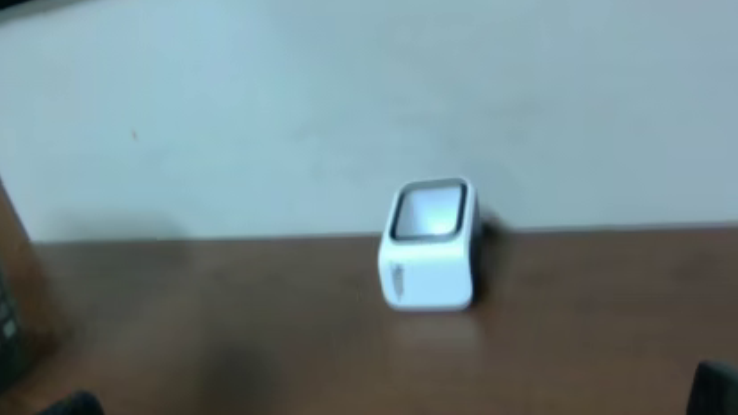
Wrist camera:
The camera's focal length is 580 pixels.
Q1. Estimate the camera's range to the surface at (491,239). In centimetres, please. Round it.
A1. 64 cm

Q2. Compare the surface at (598,349) with the surface at (230,187): which one is closer to the camera?
A2. The surface at (598,349)

Q3. If I'm looking through this camera, how far away is the surface at (498,364) (centimetres)? Round it.
A3. 45 cm

Q4. Please tell me the depth of the surface at (32,387) as seen from the camera. In centimetres, please. Round it.
A4. 58 cm

Q5. From the camera, how far is the surface at (665,349) (centimetres)? Round it.
A5. 42 cm

